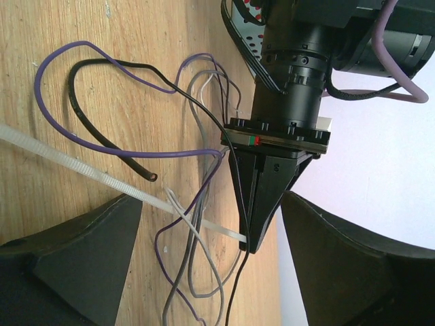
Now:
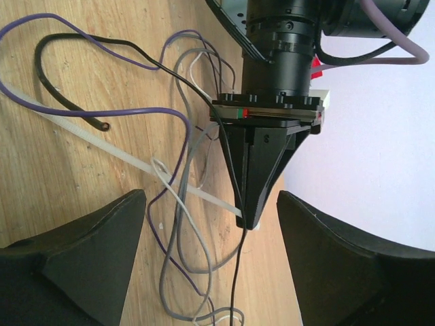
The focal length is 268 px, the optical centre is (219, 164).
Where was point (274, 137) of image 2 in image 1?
[284, 167]
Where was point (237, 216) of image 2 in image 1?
[241, 241]
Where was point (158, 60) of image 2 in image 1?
[174, 82]
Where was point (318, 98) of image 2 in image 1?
[328, 133]
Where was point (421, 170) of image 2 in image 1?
[408, 198]
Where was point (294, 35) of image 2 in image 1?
[308, 69]
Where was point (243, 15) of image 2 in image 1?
[252, 38]
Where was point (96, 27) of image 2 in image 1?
[121, 51]
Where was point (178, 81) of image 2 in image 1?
[192, 104]
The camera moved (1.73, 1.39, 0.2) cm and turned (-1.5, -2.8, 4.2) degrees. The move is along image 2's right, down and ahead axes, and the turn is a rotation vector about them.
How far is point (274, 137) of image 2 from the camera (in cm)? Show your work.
Match in image 1: (284, 167)
Lens distortion: small
Without the rotation = (284, 167) rotated by (1.5, 2.8, -4.2) degrees = (298, 155)
Shift in x = 298 − 274 = 24 px
Pixels from centre = 298 − 219 = 79 px
Depth = (focal length × move right − pixels from centre × move ahead) ÷ shift = (268 × 1.73 − 79 × 0.2) ÷ 24 = (463.64 − 15.8) ÷ 24 = 447.84 ÷ 24 = 18.7 cm
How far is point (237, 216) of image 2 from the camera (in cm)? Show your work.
Match in image 1: (241, 241)
Lens distortion: small
Without the rotation = (241, 241) rotated by (1.5, 2.8, -4.2) degrees = (259, 232)
Shift in x = 259 − 237 = 22 px
Pixels from centre = 259 − 219 = 40 px
Depth = (focal length × move right − pixels from centre × move ahead) ÷ shift = (268 × 1.73 − 40 × 0.2) ÷ 22 = (463.64 − 8) ÷ 22 = 455.64 ÷ 22 = 20.7 cm
